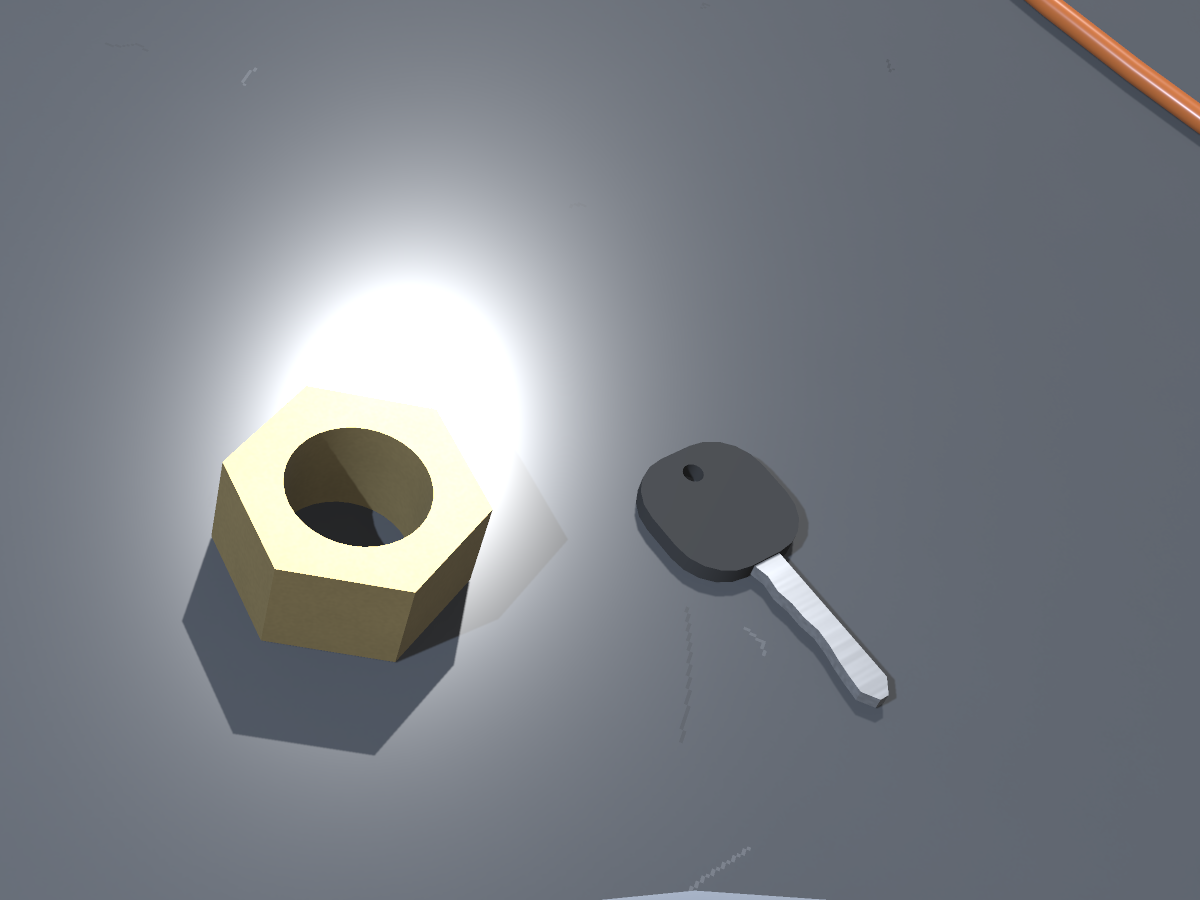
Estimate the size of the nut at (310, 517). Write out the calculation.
True size ≈ 4.4 cm
Edge pixels: (216, 502), (480, 545)
Apparent size = √((480 - 216)² + (545 - 502)²) = 267 px
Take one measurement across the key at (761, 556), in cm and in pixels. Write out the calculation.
True size ≈ 5.8 cm
Edge pixels: (663, 458), (886, 681)
Apparent size = √((886 - 663)² + (681 - 458)²) = 315 px
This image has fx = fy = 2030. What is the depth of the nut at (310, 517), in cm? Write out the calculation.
Depth = focal length · true size / apparent size = 2030 · 4.4 / 267 = 33.5 cm
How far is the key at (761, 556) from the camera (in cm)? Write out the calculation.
Depth = focal length · true size / apparent size = 2030 · 5.8 / 315 = 37.4 cm
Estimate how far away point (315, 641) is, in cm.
33.1
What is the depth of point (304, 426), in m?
0.335
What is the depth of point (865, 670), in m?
0.353
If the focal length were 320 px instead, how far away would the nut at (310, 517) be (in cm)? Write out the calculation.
Depth = focal length · true size / apparent size = 320 · 4.4 / 267 = 5.3 cm
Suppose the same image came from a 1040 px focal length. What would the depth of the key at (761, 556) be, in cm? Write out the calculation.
Depth = focal length · true size / apparent size = 1040 · 5.8 / 315 = 19.1 cm
